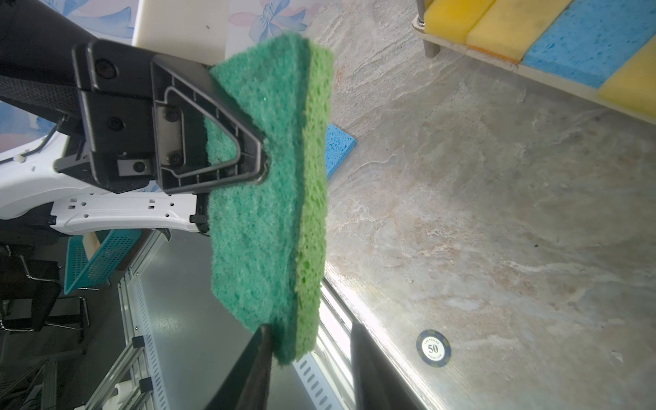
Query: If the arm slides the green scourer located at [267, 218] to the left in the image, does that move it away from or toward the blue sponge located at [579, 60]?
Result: away from
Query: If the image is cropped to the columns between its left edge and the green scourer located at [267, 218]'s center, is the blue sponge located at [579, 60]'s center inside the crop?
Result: no
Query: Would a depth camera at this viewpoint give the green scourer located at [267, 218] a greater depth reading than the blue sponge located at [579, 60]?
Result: no
